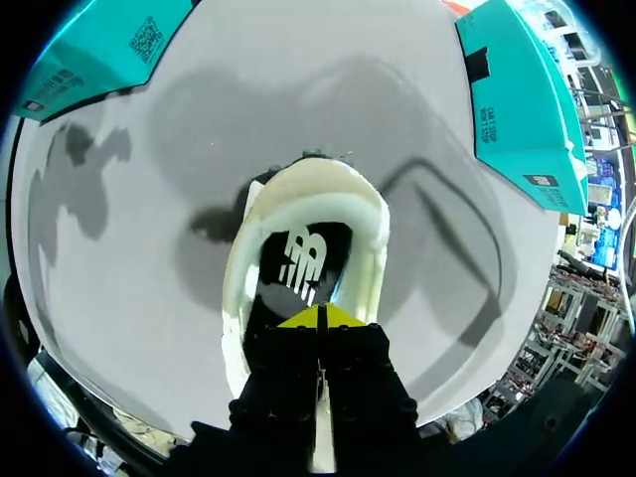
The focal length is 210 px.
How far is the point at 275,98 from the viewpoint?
158 mm

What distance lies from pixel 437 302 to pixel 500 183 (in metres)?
0.21

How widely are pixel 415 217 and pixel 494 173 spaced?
172 mm

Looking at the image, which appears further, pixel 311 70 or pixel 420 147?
pixel 420 147

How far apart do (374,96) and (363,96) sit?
0.01 metres

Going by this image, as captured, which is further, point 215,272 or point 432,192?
point 432,192

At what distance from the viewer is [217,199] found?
0.16 metres

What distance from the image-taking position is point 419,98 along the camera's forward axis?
0.608 feet

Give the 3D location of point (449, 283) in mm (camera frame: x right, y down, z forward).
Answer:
(164, 71, 231)

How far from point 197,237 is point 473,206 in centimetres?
31.4

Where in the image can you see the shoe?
(308, 214)

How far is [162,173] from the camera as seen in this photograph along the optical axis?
145 millimetres

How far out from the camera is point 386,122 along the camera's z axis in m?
0.18

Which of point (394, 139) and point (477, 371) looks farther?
point (477, 371)

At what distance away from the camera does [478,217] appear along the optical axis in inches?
8.93

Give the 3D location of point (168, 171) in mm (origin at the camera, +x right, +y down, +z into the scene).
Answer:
(-138, -51, 147)

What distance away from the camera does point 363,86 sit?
17.1cm

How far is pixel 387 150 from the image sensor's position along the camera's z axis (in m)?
0.19

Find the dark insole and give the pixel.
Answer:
(302, 265)
